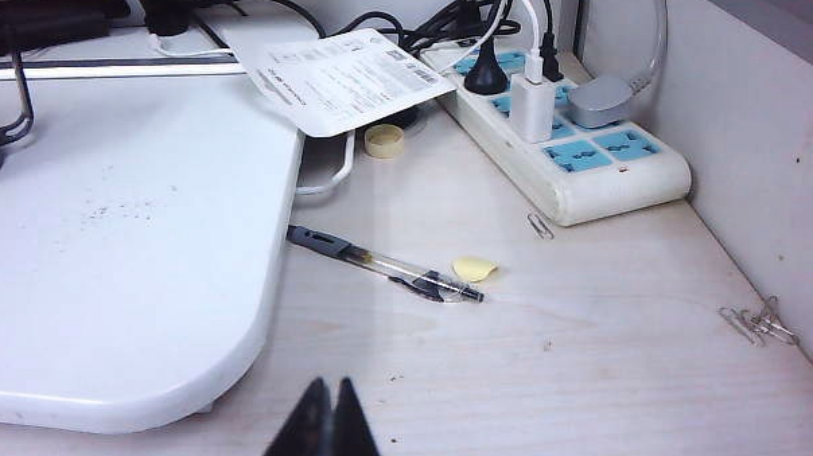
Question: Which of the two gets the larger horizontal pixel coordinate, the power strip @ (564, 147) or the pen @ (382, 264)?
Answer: The power strip

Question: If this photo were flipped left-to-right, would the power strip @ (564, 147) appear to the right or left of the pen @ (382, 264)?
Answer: Left

